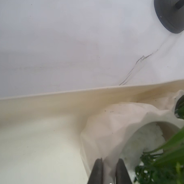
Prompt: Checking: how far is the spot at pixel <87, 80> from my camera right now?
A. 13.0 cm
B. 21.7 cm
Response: B

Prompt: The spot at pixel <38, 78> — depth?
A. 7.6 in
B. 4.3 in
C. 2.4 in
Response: A

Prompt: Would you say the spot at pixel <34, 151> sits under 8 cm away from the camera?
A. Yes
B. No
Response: B

